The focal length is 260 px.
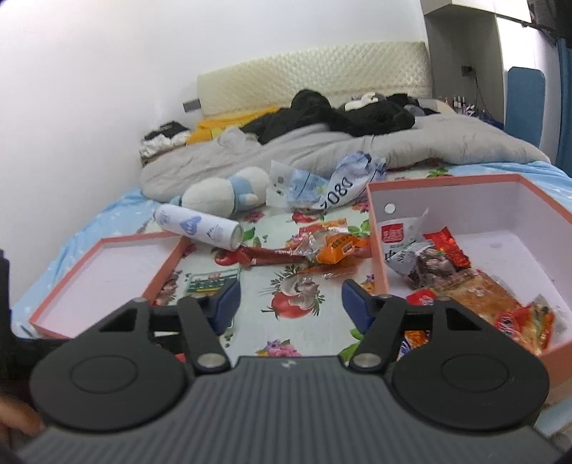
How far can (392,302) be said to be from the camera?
0.279ft

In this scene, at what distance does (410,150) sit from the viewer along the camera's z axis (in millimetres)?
693

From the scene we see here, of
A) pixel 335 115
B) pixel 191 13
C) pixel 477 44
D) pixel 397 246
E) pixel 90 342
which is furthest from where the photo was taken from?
pixel 191 13

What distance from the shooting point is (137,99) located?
68.47 inches

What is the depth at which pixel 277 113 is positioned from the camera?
1141 millimetres

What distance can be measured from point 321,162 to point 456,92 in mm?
1789

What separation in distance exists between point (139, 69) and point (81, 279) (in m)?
2.026

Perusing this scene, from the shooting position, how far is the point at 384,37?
1.591m

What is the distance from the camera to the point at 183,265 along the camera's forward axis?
0.512 m

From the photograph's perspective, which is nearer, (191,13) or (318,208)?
(318,208)

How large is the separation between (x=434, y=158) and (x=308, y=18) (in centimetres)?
165.2

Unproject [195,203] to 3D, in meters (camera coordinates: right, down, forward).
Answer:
(-0.214, -0.034, 0.568)

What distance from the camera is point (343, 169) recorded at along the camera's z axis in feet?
1.927

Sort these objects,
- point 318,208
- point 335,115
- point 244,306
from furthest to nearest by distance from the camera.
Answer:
point 335,115 > point 318,208 > point 244,306

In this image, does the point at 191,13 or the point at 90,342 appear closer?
the point at 90,342

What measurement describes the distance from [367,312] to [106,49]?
7.426 ft

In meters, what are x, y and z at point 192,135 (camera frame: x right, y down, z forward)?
(-0.721, -0.613, 1.784)

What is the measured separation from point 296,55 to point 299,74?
0.153 meters

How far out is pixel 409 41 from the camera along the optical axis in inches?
60.53

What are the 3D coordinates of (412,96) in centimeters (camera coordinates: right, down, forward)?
(93.3, -94.2, 171.5)

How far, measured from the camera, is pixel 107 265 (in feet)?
1.806

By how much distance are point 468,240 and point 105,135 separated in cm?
200.0
